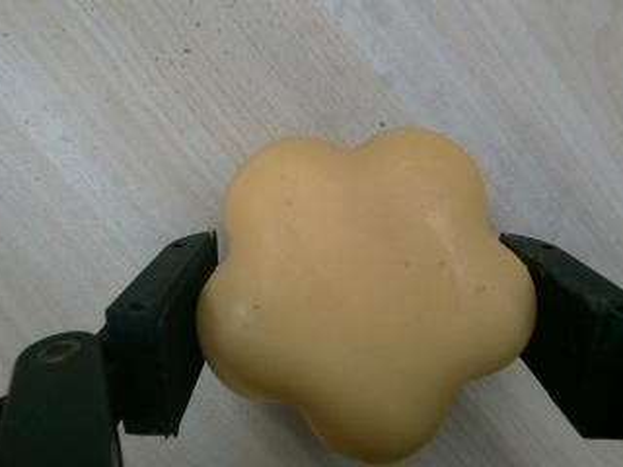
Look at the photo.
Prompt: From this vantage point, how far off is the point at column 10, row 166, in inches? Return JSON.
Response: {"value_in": 4}

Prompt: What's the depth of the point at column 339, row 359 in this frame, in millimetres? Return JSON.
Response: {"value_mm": 68}

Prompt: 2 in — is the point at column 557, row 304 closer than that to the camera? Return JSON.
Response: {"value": false}

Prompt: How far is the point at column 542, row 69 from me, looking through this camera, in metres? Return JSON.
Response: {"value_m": 0.11}

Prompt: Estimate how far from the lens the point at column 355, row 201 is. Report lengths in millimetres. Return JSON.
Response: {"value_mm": 75}

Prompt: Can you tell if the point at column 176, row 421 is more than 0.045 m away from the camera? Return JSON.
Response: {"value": true}

